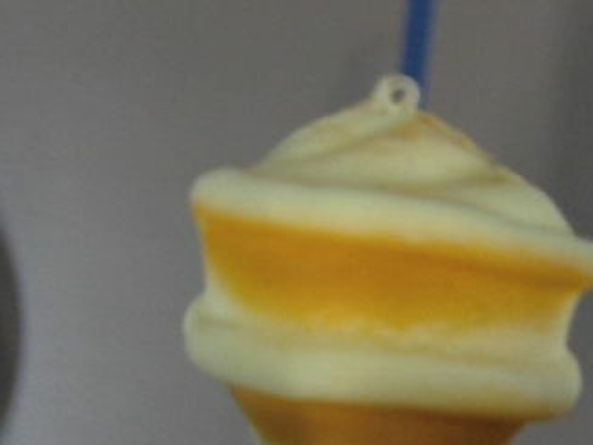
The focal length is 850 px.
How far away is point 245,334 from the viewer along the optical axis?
0.478 ft

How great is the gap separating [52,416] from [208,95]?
0.434ft

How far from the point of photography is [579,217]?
0.308 metres

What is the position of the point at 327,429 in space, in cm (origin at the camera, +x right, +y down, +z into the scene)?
(0.5, 3.4, 14.2)

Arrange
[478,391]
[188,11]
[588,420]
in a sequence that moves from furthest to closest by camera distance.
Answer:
[588,420]
[188,11]
[478,391]

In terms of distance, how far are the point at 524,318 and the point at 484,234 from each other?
1.7cm

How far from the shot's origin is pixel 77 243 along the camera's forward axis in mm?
310

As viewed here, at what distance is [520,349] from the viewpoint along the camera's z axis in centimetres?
14.8

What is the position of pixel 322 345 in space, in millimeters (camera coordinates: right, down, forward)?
(4, 21, 145)

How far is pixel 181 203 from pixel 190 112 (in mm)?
33

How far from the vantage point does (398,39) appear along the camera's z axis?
0.298m

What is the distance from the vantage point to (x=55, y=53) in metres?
0.300

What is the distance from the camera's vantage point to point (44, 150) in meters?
0.305

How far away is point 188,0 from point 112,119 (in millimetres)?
51

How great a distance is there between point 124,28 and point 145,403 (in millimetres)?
138

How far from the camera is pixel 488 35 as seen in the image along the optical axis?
298 mm

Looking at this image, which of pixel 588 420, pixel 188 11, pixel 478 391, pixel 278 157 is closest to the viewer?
pixel 478 391

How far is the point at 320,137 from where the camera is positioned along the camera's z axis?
6.91 inches

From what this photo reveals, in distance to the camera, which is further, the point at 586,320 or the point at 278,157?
the point at 586,320

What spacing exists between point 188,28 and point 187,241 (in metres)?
0.077

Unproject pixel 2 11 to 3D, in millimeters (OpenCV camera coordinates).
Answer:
(-105, -75, 297)

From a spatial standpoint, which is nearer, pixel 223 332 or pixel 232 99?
pixel 223 332

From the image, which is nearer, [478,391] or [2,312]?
[478,391]
